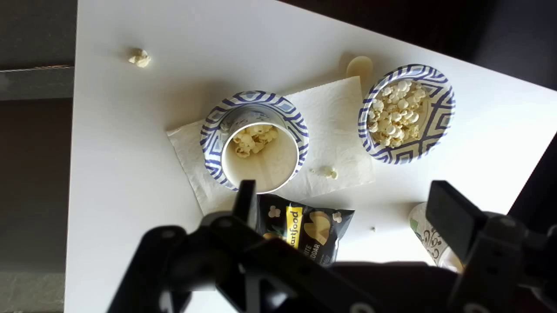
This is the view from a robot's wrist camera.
[request] How wide must the gripper open to fit around the blue-patterned white paper bowl at [434, 121]?
[reply] roughly 14.7 cm
[request] In this picture, how far from the camera is the napkin at [327, 103]?
[reply] roughly 47.0 cm
[request] Estimate how far the napkin at [327, 103] lies from the black Smartfood bag at [308, 226] in the physical scene.
[reply] roughly 19.9 cm
